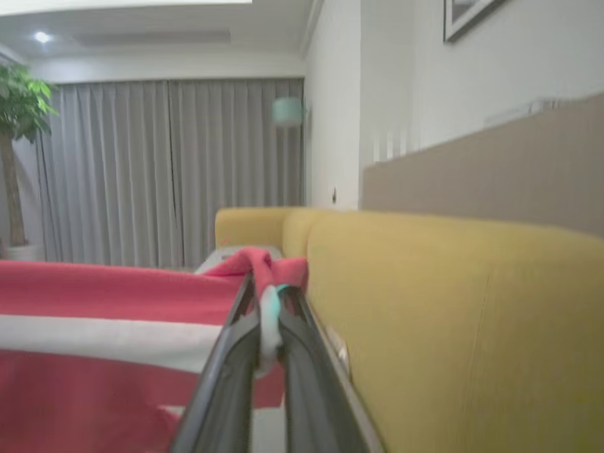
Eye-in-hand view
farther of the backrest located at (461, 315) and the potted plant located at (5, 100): The potted plant
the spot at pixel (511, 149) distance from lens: 72 cm
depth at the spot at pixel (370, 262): 67 cm
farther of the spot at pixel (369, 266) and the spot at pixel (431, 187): The spot at pixel (431, 187)
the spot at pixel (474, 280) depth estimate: 39 cm
